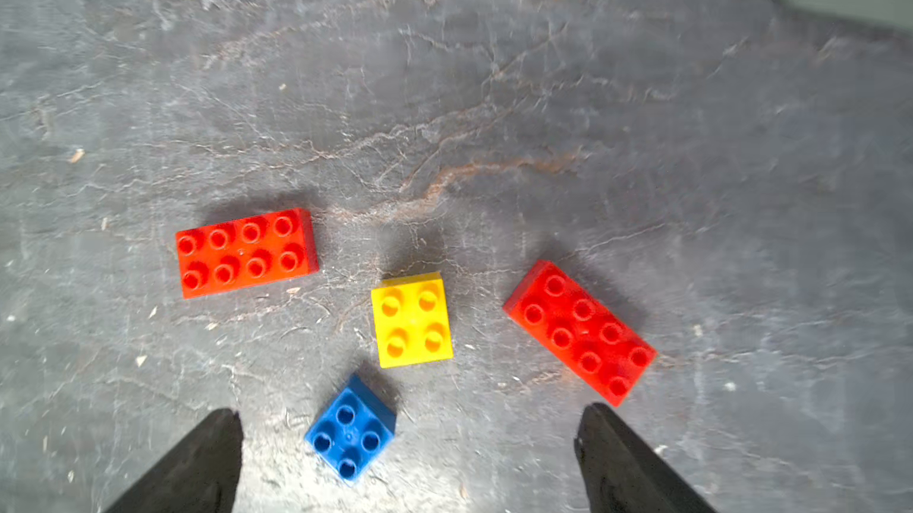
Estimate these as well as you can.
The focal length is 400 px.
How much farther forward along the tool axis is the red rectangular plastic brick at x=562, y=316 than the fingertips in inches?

3.5

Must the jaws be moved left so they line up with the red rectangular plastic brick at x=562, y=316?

no

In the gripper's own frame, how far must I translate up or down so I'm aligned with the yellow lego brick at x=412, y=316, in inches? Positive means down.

1.1

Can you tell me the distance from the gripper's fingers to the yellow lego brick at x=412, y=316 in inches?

3.1

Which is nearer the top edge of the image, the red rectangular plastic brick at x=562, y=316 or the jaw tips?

the red rectangular plastic brick at x=562, y=316

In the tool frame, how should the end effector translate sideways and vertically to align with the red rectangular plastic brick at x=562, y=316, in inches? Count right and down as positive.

(2.8, 1.5)

